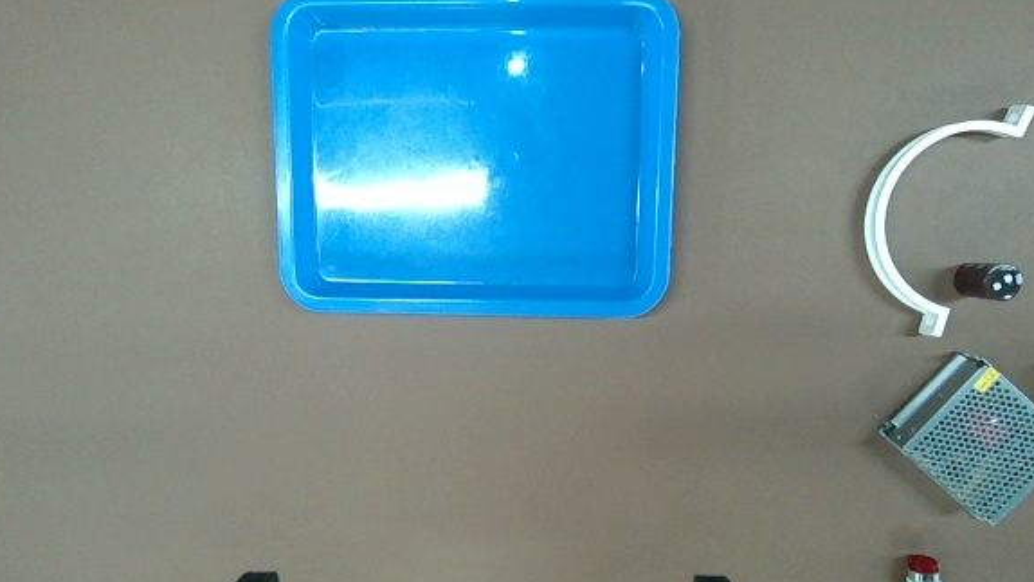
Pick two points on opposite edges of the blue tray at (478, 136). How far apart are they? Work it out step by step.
True size ≈ 32.9 cm
Edges: (276, 152), (672, 152)
Size in the image = 672 - 276 = 396 px
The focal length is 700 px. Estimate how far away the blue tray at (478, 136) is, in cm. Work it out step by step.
Distance from the camera = focal length * true size / size in the image = 700 * 32.9 / 396 = 58.2 cm
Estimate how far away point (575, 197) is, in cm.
60.4
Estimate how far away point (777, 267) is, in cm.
60.7
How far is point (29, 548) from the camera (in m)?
0.680
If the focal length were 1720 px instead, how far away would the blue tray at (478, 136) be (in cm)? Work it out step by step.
Distance from the camera = focal length * true size / size in the image = 1720 * 32.9 / 396 = 142.9 cm
